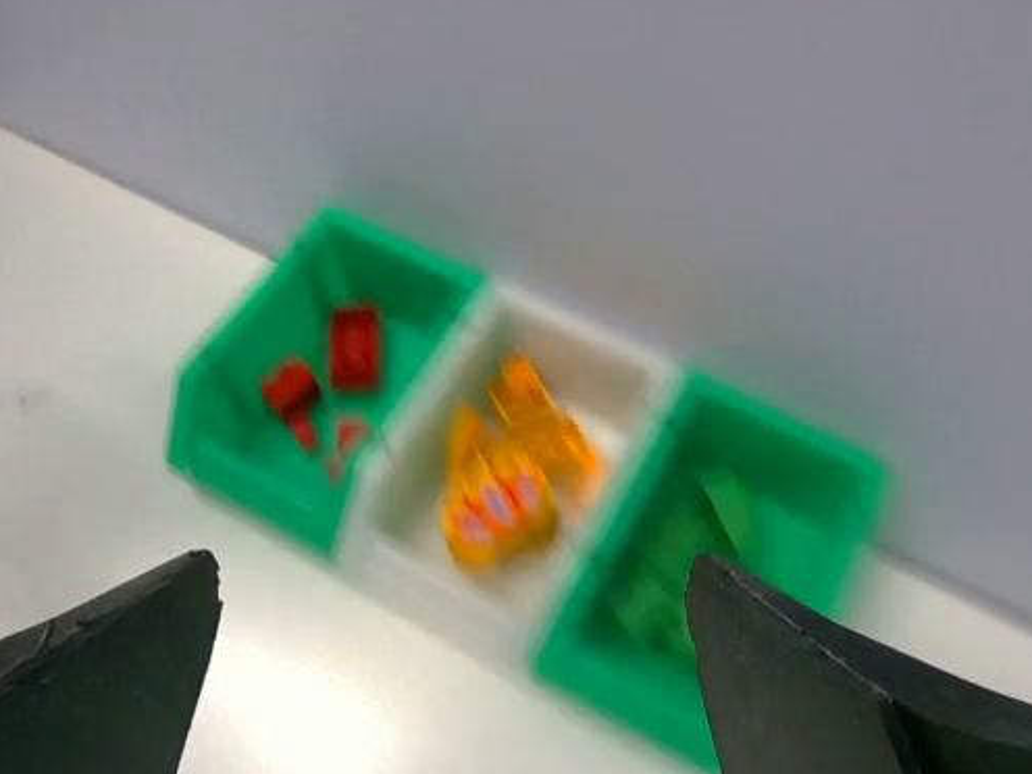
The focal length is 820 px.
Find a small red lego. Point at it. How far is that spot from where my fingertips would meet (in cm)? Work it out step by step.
Where the fingertips would meet: pixel (449, 571), depth: about 14.9 cm
Small red lego: pixel (352, 333), depth: about 53.8 cm
Forward = object depth - fingertip depth = 53.8 - 14.9 = 38.9 cm
Right of the fingertips: about -7.8 cm
Down from the fingertips: about -10.8 cm
Total distance = sqrt(forward^2 + right^2 + down^2) = sqrt(38.9^2 + (-7.8)^2 + (-10.8)^2) = 41.1 cm
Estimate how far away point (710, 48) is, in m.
0.31
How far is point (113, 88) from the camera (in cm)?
53.6
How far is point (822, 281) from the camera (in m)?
0.37
